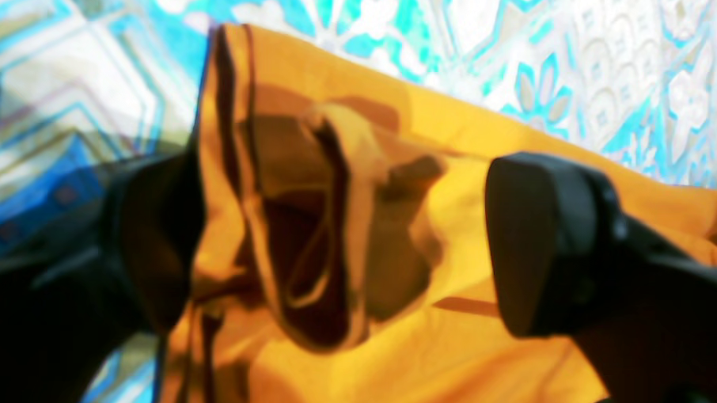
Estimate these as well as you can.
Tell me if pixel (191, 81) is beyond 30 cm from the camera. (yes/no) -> no
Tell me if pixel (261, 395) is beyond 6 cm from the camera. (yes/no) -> yes
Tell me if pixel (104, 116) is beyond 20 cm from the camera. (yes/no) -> no
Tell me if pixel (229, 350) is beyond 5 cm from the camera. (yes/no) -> yes
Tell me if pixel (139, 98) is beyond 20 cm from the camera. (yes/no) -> no
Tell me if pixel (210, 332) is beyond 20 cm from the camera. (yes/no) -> no
